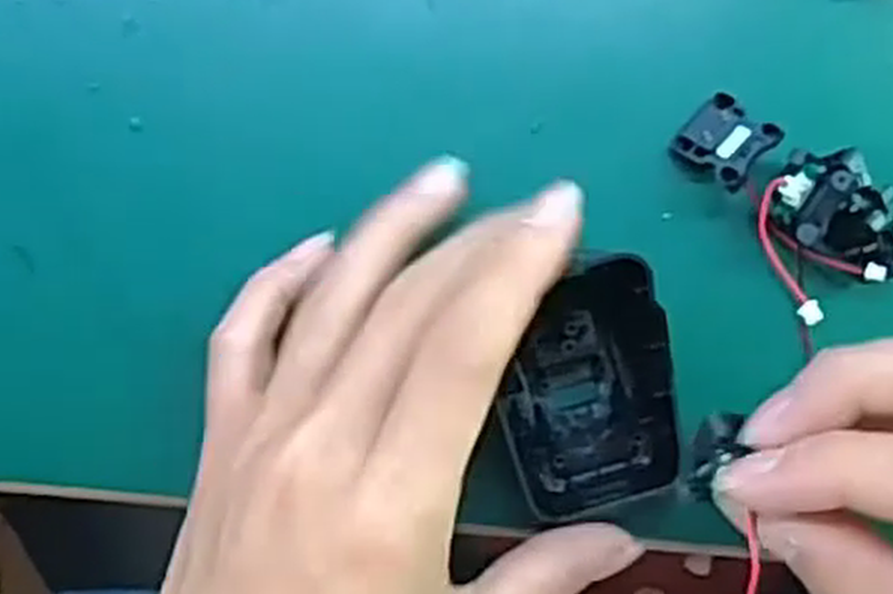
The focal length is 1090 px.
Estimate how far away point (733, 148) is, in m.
0.288
